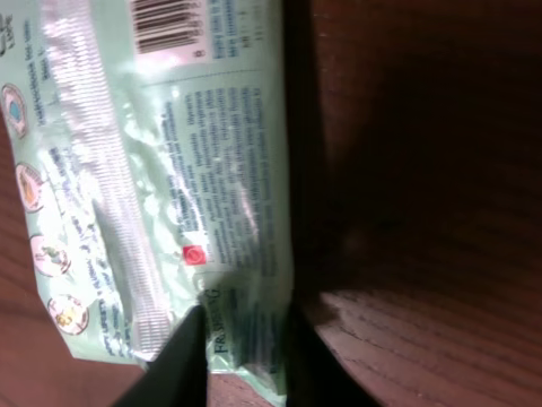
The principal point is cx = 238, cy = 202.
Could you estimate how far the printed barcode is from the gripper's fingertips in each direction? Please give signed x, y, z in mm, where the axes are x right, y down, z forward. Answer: (-13, -70, -24)
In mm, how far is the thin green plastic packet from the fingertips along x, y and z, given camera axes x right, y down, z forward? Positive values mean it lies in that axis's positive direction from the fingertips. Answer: (-20, -59, -19)
